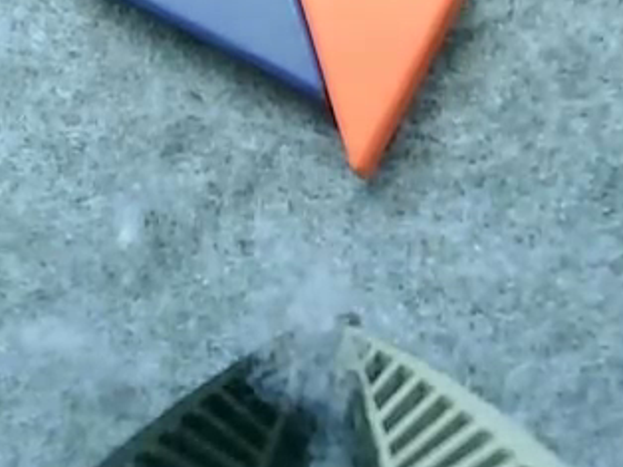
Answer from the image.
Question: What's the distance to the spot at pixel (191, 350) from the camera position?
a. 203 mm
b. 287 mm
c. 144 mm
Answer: c. 144 mm

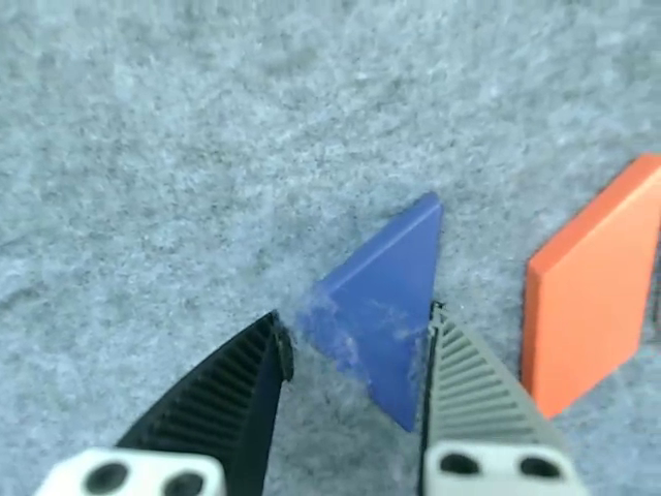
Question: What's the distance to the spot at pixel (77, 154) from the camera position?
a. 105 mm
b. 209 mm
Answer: a. 105 mm

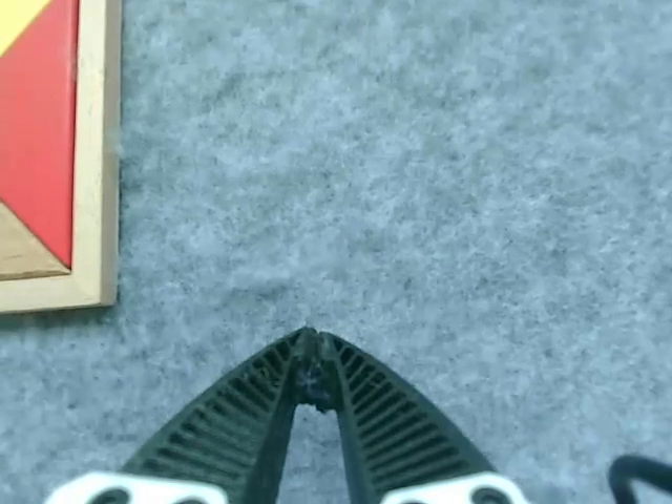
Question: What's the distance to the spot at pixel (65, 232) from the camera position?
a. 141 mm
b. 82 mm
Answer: a. 141 mm

